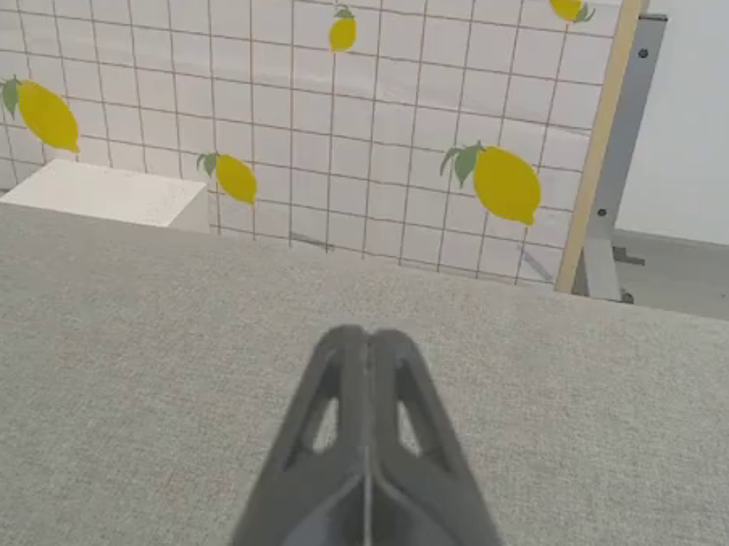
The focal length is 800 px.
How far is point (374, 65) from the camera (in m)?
0.889
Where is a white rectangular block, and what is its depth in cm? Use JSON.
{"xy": [76, 187], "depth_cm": 99.5}
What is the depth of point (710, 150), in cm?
103.4
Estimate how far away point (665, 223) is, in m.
1.096
